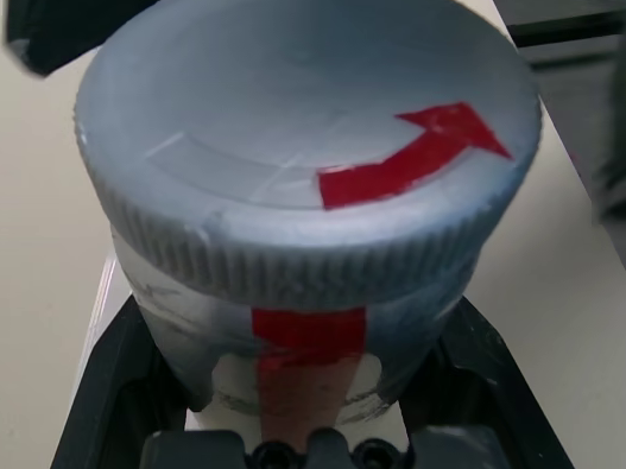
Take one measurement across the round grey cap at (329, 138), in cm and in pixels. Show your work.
Real size ~ 5.4 cm
Opposite edges: (78, 138), (538, 138)
Apparent size = 538 - 78 = 460 px
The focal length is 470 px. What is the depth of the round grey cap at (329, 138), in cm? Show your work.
Depth = focal length * real size / apparent size = 470 * 5.4 / 460 = 5.5 cm
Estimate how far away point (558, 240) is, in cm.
27.0
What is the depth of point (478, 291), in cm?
25.5
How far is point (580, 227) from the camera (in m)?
0.273
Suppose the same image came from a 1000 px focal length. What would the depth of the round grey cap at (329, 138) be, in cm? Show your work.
Depth = focal length * real size / apparent size = 1000 * 5.4 / 460 = 11.7 cm
